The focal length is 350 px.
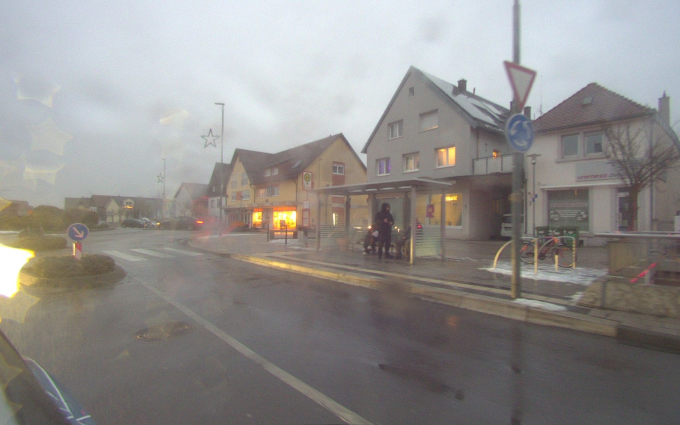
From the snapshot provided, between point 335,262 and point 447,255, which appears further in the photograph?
point 447,255

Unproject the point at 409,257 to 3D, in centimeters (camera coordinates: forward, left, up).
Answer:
(1064, -226, -136)

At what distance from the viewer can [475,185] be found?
76.2 feet

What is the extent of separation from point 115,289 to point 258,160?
161 feet

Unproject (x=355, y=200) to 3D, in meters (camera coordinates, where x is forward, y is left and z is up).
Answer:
(47.10, -2.80, 1.35)

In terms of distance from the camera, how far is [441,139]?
24.6 m

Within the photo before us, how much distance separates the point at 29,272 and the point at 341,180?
38044mm

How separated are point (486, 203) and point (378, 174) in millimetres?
9306

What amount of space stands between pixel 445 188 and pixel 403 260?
248 centimetres

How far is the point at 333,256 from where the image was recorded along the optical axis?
11.5 metres

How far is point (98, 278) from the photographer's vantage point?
8161mm

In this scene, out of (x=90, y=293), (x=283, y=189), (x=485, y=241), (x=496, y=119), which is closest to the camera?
(x=496, y=119)

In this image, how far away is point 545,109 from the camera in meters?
5.33

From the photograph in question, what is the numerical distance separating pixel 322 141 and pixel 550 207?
106 feet

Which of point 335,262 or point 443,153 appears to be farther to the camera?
point 443,153

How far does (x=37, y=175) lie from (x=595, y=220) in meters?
22.7

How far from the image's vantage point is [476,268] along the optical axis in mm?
8873

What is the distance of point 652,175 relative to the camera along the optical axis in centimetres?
1071

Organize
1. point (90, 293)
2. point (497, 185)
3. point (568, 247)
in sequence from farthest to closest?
point (497, 185) > point (568, 247) > point (90, 293)

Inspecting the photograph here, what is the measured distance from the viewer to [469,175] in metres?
22.7

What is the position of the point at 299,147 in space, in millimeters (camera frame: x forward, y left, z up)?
(52958, 5228, 9348)

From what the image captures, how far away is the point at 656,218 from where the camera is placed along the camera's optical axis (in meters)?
16.4

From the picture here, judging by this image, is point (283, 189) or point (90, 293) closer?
point (90, 293)
